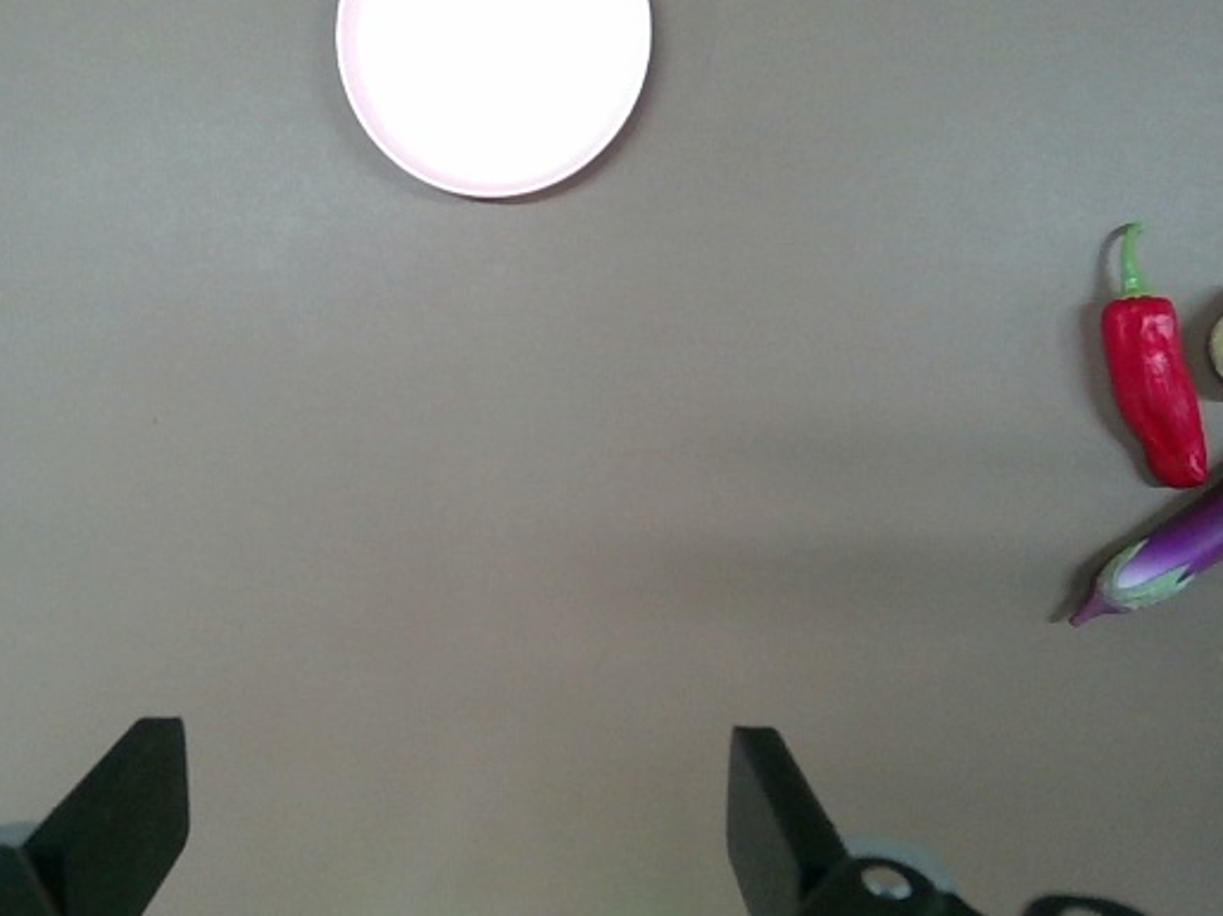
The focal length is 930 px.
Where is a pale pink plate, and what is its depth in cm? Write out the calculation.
Position in the image: (493, 34)
Edge pixels: (336, 33), (650, 33)
Size in the image = 650 − 336 = 314 px
Actual size ≈ 19.8 cm
Distance from the camera = focal length × actual size / size in the image = 930 × 19.8 / 314 = 58.6 cm
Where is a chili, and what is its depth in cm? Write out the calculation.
Position in the image: (1157, 381)
Edge pixels: (1111, 230), (1179, 488)
Size in the image = √((1179 − 1111)² + (488 − 230)²) = 267 px
Actual size ≈ 17.4 cm
Distance from the camera = focal length × actual size / size in the image = 930 × 17.4 / 267 = 60.6 cm
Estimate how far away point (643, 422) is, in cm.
63.4
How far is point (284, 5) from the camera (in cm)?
60.5
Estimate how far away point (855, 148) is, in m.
0.599
